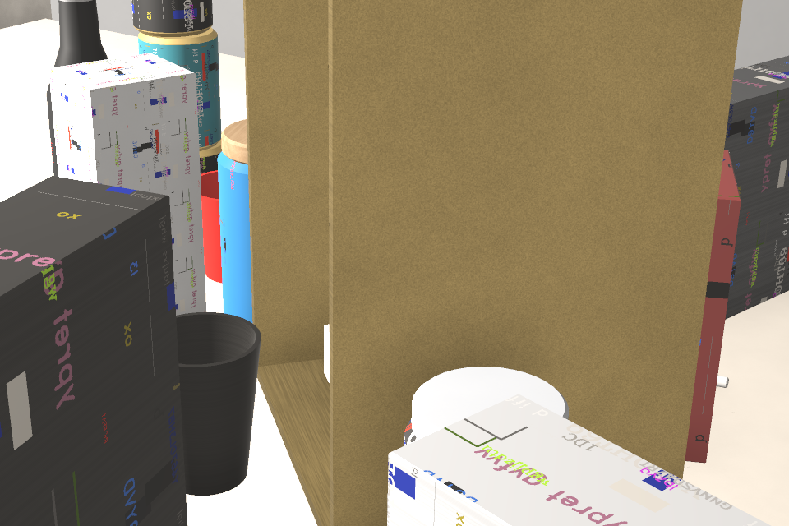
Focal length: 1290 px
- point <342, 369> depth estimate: 65.4 cm.
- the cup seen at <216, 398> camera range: 72.8 cm.
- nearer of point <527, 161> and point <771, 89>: Point <527, 161>.
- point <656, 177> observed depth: 66.3 cm.
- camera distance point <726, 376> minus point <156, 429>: 28.7 cm.
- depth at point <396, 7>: 58.8 cm.
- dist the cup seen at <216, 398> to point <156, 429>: 10.8 cm.
